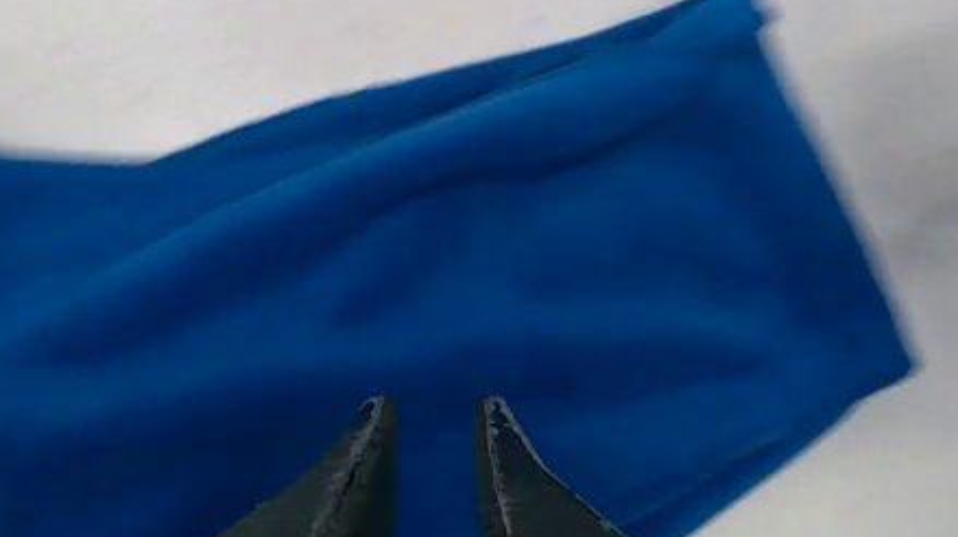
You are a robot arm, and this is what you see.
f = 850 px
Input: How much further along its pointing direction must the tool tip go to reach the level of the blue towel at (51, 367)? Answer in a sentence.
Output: The approach depth from the fingertips to the blue towel is about 1.4in.
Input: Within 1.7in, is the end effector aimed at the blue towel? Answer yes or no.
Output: No
